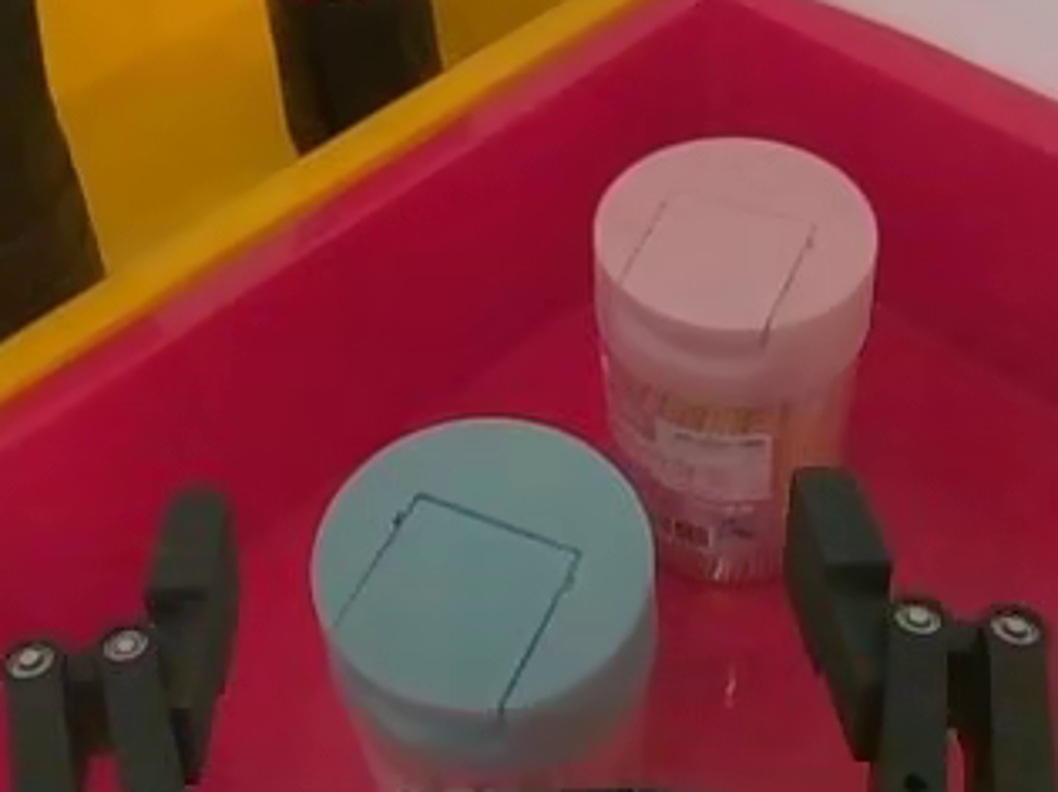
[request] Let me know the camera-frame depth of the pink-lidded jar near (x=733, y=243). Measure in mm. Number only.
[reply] 232
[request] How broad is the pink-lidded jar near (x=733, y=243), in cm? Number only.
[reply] 4
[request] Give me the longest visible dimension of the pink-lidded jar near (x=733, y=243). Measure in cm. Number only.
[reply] 9
